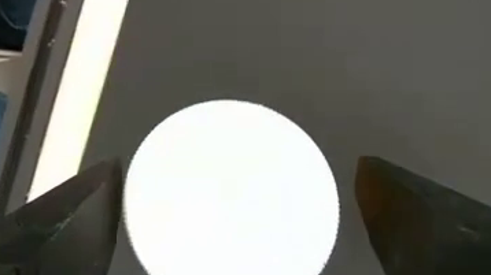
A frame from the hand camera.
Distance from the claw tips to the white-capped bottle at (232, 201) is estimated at 1.6 cm.
